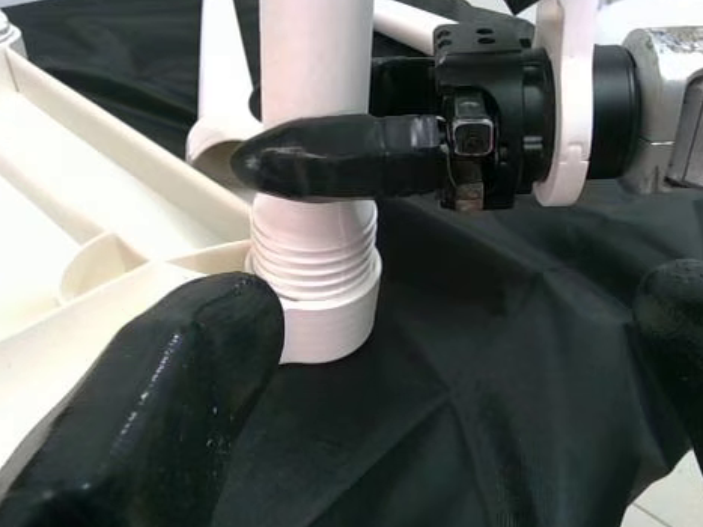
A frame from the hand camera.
The point at (378, 392) closer than the point at (414, 157)? (Y/N) N
Which is at a greater distance from the camera, the point at (172, 152) or the point at (517, 276)? The point at (172, 152)
How far does the camera sit from the point at (197, 423)? 7.1 cm
Does the point at (577, 508) lie beyond 10 cm of the camera? (Y/N) Y
What's the camera depth reading for the point at (38, 12)? 47.6 cm
Tell me how far it is between the point at (378, 392) and the point at (172, 152). 18.0 cm
